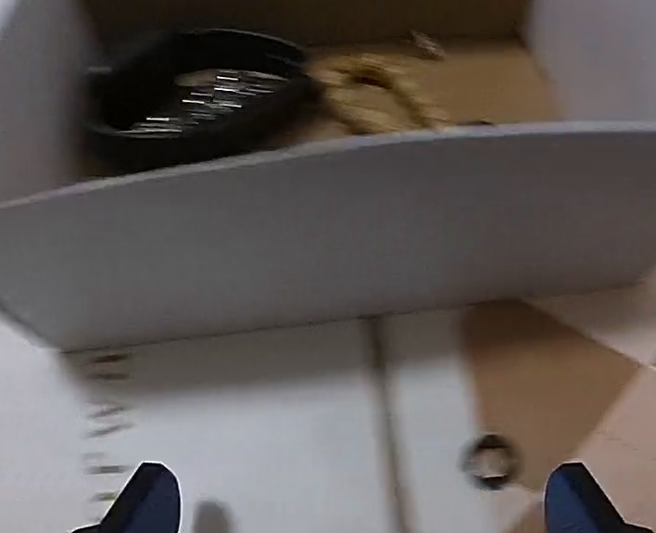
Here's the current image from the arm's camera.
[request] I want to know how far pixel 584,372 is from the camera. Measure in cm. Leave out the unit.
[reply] 14.3
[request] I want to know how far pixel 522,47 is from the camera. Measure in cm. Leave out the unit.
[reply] 20.6
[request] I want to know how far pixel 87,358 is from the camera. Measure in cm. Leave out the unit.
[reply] 15.2
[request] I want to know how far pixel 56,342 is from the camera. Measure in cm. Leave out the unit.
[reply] 14.6
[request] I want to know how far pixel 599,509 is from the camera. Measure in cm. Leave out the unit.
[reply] 8.5
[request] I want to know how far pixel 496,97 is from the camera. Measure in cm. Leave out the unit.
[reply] 19.2
